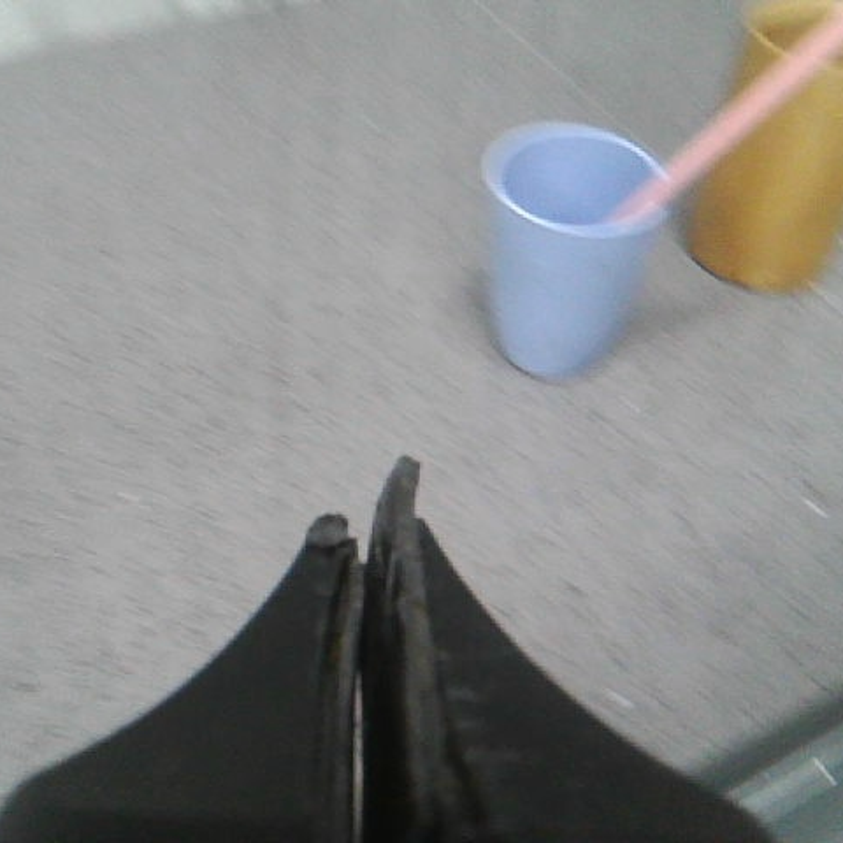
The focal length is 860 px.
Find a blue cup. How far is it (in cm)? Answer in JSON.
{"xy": [566, 267], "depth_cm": 37.8}
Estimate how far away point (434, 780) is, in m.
0.067
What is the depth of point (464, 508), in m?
0.395
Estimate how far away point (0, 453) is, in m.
0.419
